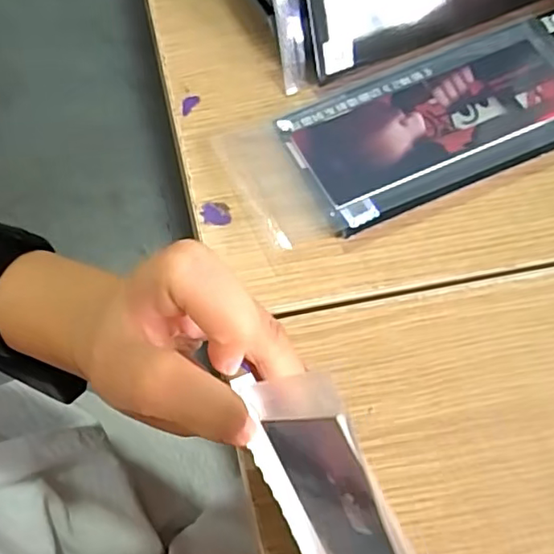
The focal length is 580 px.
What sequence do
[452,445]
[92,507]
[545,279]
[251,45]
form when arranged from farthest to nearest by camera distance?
[92,507], [251,45], [545,279], [452,445]

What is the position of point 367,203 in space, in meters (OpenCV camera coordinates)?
(0.040, -0.034, 0.293)

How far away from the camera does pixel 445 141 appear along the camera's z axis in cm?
31.2

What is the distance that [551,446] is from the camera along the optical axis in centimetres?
27.2

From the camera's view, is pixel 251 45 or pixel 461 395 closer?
pixel 461 395

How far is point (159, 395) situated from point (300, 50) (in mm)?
234

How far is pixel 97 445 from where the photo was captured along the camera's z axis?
1.345 feet

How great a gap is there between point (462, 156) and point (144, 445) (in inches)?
12.30

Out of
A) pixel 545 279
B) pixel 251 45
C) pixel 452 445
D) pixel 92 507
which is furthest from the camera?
pixel 92 507

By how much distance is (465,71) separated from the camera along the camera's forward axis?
0.33 metres

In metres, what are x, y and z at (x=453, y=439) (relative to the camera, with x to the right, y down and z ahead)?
(0.074, 0.073, 0.267)

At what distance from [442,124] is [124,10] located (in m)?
1.03

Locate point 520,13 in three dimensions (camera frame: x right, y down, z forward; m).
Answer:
(0.125, -0.139, 0.355)

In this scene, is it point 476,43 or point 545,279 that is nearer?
point 545,279

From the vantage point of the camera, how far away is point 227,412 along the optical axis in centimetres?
16.0

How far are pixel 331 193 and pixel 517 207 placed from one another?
0.09 metres

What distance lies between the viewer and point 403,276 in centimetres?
29.3

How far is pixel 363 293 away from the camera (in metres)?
0.29

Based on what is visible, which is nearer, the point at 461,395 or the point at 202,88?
the point at 461,395

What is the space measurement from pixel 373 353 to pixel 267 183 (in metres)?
0.10

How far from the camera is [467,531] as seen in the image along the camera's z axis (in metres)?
0.25

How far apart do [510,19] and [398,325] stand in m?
0.19

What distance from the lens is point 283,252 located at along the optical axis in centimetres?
28.9
